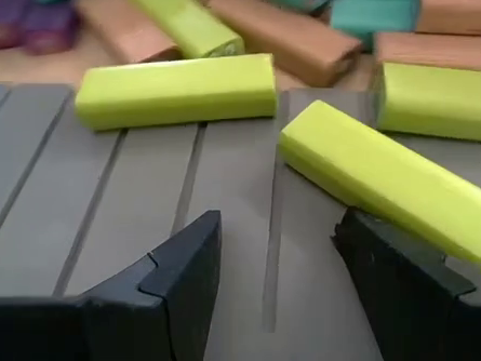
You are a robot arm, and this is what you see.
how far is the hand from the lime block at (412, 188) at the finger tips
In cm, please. 3.8 cm
